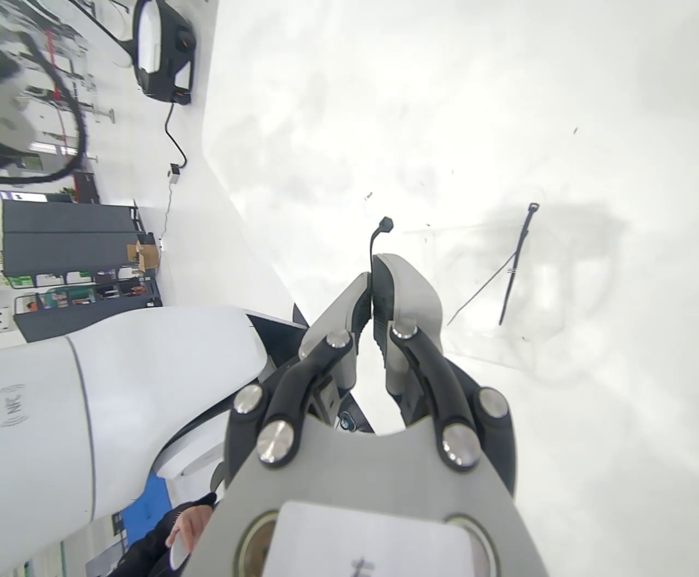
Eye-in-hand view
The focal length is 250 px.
Question: Compared with the spot at pixel (220, 202), is the spot at pixel (357, 124) farther from the camera?
1. No
2. Yes
Answer: 1

Question: Compared with the spot at pixel (135, 139), is the spot at pixel (519, 325) farther from the camera?
1. Yes
2. No
Answer: 2

Question: Compared with the spot at pixel (628, 477), is the spot at pixel (113, 279) farther from the camera?
1. Yes
2. No
Answer: 1

Question: Give me the range from the camera to the spot at pixel (472, 95).
1. 4.9 inches
2. 7.2 inches
Answer: 2

